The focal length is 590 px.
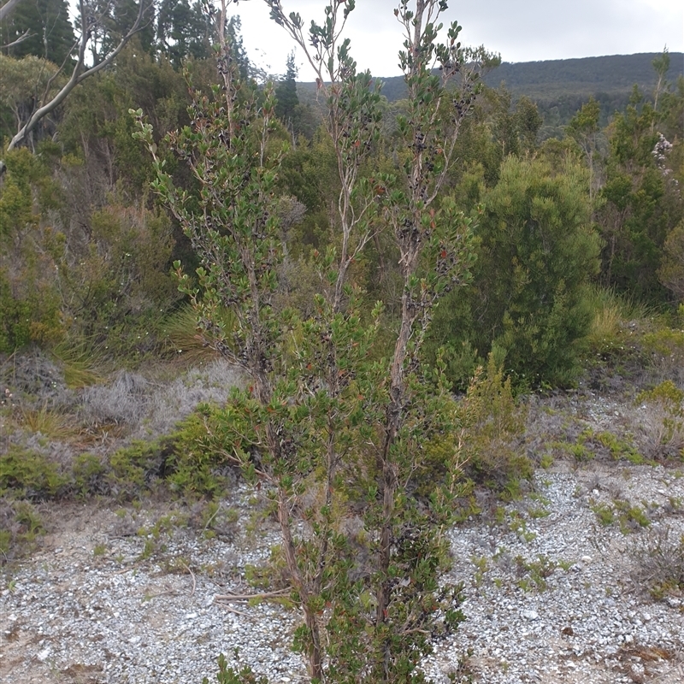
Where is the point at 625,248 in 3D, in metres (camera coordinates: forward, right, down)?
(8.71, 4.21, -1.39)

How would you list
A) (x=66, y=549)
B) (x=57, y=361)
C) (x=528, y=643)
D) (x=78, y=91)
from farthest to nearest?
(x=78, y=91) > (x=57, y=361) > (x=66, y=549) > (x=528, y=643)

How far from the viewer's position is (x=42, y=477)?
4211 mm

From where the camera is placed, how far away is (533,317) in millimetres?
5949

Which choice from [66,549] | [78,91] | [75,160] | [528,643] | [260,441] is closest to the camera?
[260,441]

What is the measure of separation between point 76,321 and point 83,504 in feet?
9.30

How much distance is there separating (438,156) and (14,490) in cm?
384

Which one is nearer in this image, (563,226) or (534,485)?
(534,485)

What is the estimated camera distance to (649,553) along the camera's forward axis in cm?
346

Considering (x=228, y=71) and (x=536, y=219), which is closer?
(x=228, y=71)

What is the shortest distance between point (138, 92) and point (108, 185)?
205cm

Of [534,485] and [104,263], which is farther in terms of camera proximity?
[104,263]

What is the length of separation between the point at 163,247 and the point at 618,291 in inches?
256

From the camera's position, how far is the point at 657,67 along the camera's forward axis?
17.5 m

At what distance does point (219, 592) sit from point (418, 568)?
207 centimetres

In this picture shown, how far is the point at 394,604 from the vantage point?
6.20 ft

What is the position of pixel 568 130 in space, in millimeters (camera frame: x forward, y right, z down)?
(11359, 4380, -4099)

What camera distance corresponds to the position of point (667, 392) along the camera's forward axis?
5148 mm

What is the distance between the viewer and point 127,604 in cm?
335

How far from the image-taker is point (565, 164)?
739 cm

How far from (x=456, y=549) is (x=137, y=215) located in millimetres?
5588

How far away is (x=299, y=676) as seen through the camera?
285 centimetres

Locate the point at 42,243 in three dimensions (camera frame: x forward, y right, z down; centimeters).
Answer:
(619, -316, -104)
